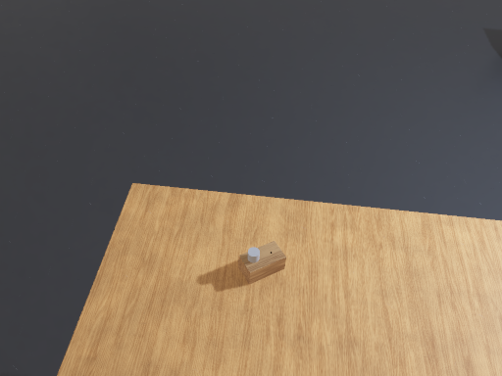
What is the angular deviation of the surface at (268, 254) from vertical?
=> around 90°
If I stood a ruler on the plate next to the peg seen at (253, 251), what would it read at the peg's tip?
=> around 0.02 m
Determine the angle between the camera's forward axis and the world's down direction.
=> around 45°
